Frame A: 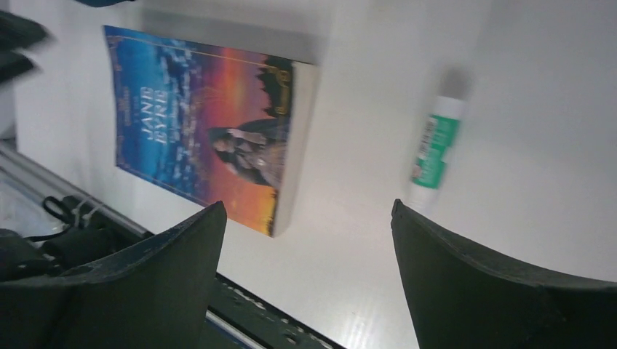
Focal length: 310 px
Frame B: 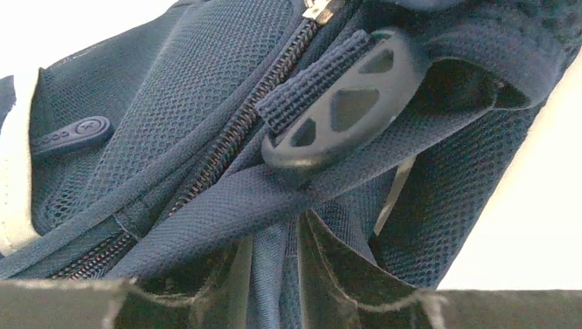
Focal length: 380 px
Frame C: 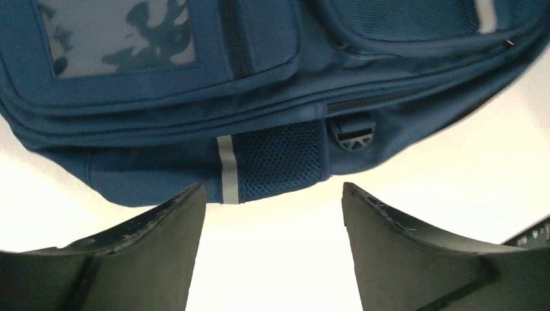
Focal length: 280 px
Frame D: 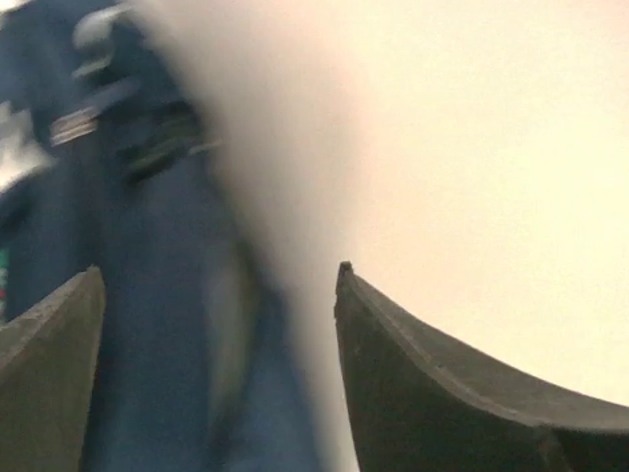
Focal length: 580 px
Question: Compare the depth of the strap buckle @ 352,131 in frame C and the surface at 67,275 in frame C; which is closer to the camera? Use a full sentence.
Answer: Checking the strap buckle @ 352,131 in frame C against the surface at 67,275 in frame C, the one with less depth is the surface at 67,275 in frame C.

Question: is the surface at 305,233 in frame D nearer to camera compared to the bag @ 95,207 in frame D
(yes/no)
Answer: No.

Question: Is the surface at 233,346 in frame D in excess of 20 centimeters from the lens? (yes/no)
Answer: Yes.

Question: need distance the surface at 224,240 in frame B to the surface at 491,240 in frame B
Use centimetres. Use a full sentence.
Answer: The distance from the surface at 224,240 in frame B to the surface at 491,240 in frame B is 16.7 centimeters.

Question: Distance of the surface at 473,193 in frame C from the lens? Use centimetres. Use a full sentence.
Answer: The surface at 473,193 in frame C sits 25.5 centimeters from the camera.

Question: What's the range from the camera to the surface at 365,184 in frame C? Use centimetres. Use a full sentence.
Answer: The distance from the camera to the surface at 365,184 in frame C is 24.6 centimeters.

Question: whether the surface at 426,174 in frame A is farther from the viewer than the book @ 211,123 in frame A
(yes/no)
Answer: No.

